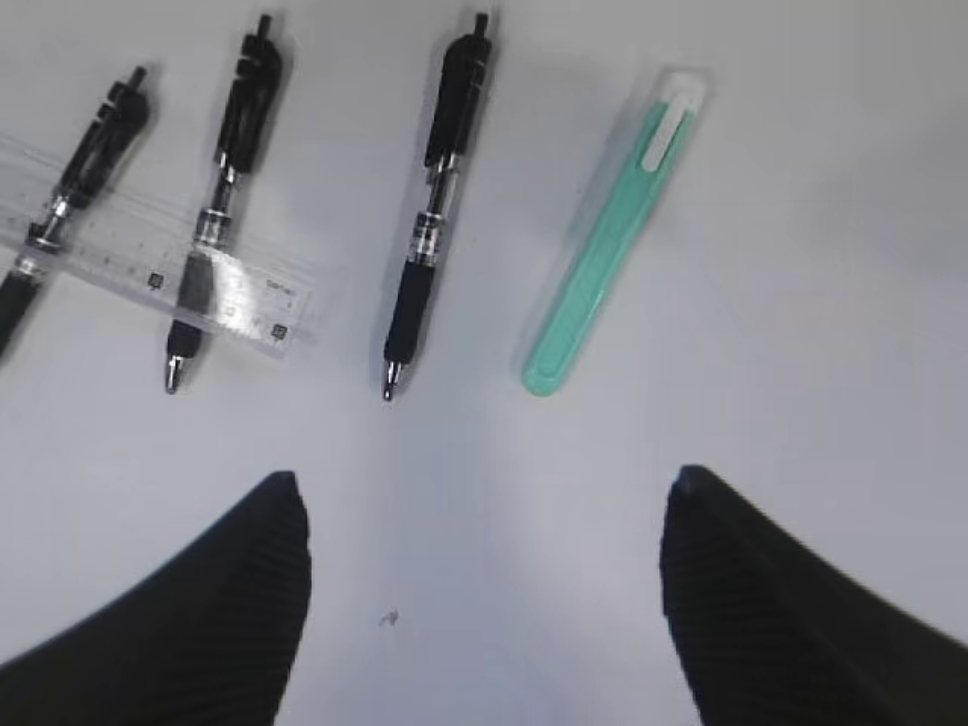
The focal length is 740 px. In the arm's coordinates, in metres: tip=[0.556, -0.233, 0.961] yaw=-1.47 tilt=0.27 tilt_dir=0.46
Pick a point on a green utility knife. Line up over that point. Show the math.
Green utility knife: pixel (670, 117)
Spot straight below the gripper: (514, 327)
Error right in the image ≈ 0.055 m
Error up in the image ≈ 0.076 m
Image right, in the arm's axes = (cos(yaw), sin(yaw)) = (cos(-1.47), sin(-1.47)) = (0.101, -0.995)
Image up, in the arm's axes = (-sin(yaw), cos(yaw)) = (0.995, 0.101)
Move = error right × image right + error up × image up = 0.055 × (0.101, -0.995) + 0.076 × (0.995, 0.101) = (0.081, -0.047) m
New position = tip + move = (0.556, -0.233) + (0.081, -0.047) = (0.637, -0.280) m
Distance to move = √(0.081² + (-0.047)²) = 0.094 m
Lined up to begin with (within 0.02 m)? 0.094 ≥ 0.02, so no
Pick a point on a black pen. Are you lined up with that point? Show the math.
Black pen: pixel (465, 61)
Spot straight below the gripper: (514, 327)
Error right in the image ≈ -0.018 m
Error up in the image ≈ 0.096 m
Image right, in the arm's axes = (cos(yaw), sin(yaw)) = (cos(-1.47), sin(-1.47)) = (0.101, -0.995)
Image up, in the arm's axes = (-sin(yaw), cos(yaw)) = (0.995, 0.101)
Move = error right × image right + error up × image up = -0.018 × (0.101, -0.995) + 0.096 × (0.995, 0.101) = (0.094, 0.028) m
New position = tip + move = (0.556, -0.233) + (0.094, 0.028) = (0.650, -0.205) m
Distance to move = √(0.094² + 0.028²) = 0.098 m
Lined up (within 0.02 m)? 0.098 ≥ 0.02, so no
